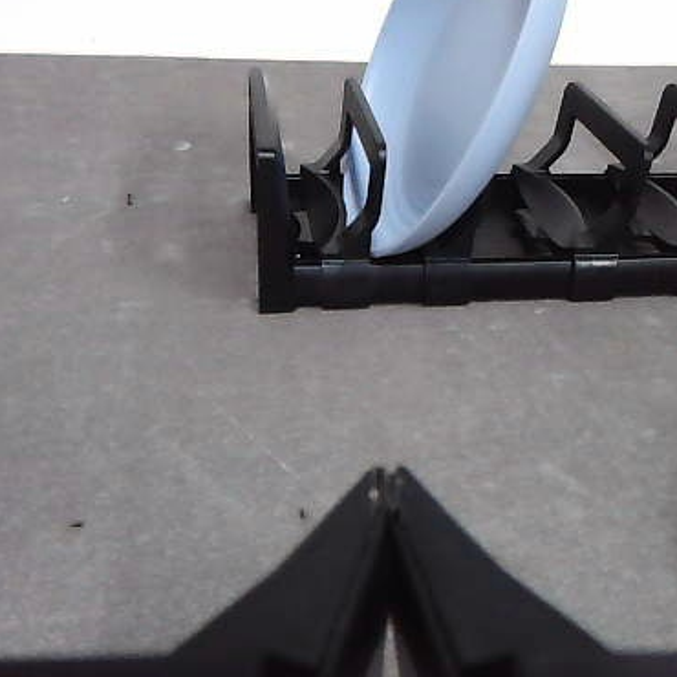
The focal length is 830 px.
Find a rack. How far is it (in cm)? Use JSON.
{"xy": [632, 229], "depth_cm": 43.2}
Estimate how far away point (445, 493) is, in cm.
29.4
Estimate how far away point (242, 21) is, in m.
0.680
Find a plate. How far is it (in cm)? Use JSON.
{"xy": [465, 46], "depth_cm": 41.8}
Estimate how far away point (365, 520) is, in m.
0.109
